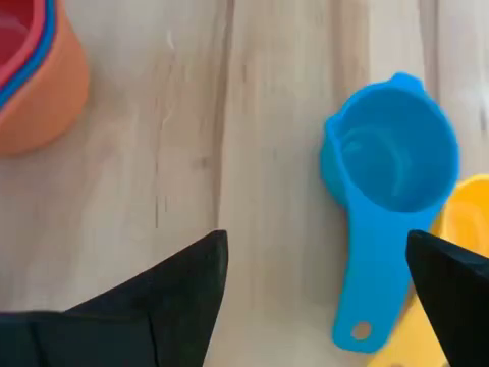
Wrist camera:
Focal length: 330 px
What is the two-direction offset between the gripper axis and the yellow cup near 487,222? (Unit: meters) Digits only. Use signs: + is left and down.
-0.109, 0.038
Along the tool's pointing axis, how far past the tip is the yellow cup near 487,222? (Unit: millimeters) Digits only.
87
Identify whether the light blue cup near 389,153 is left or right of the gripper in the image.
right
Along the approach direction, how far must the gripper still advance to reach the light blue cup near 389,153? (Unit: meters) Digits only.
0.099
